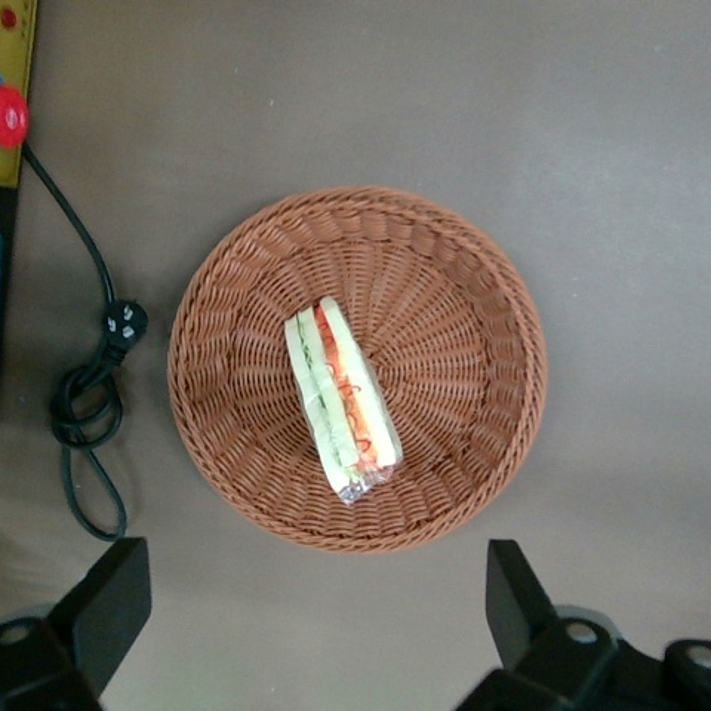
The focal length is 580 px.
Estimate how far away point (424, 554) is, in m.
0.54
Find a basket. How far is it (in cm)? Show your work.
Pixel: (465, 295)
Edges: (168, 369), (545, 369)
Size in the image = 545 - 168 = 377 px
True size ~ 29.0 cm
Distance = focal length * true size / size in the image = 580 * 29.0 / 377 = 44.6 cm
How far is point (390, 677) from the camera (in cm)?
57.3
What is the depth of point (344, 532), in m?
0.48
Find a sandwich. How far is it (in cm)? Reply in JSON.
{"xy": [338, 399], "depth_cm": 41.1}
